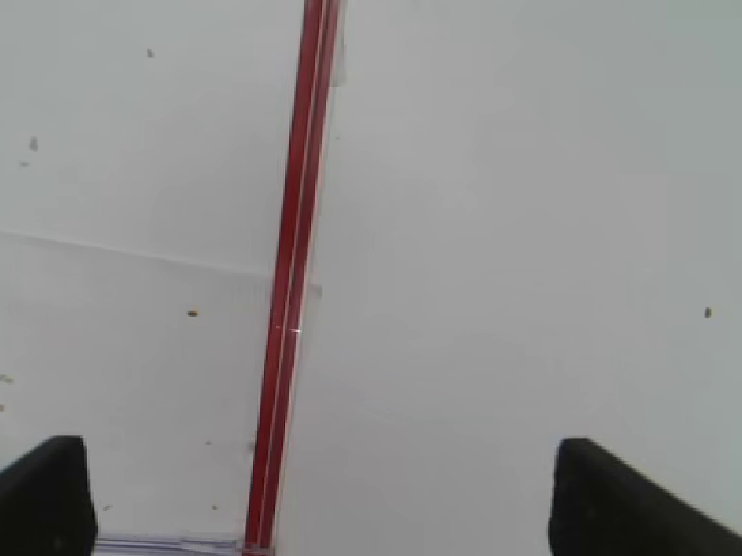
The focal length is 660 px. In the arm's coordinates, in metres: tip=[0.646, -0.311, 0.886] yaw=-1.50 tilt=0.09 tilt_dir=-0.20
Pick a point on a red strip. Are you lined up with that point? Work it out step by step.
Red strip: at (294, 272)
Going straight down, the gripper lands at: (312, 304)
Error right in the image ≈ -0.006 m
Error up in the image ≈ 0.011 m
Image right, in the arm's axes = (cos(yaw), sin(yaw)) = (cos(-1.50), sin(-1.50)) = (0.071, -0.997)
Image up, in the arm's axes = (-sin(yaw), cos(yaw)) = (0.997, 0.071)
Move = error right × image right + error up × image up = -0.006 × (0.071, -0.997) + 0.011 × (0.997, 0.071) = (0.011, 0.007) m
Goal = tip + move = (0.646, -0.311) + (0.011, 0.007) = (0.657, -0.304) m
Length of the move = √(0.011² + 0.007²) = 0.013 m
Lined up (within 0.02 m)? 0.013 < 0.02, so yes
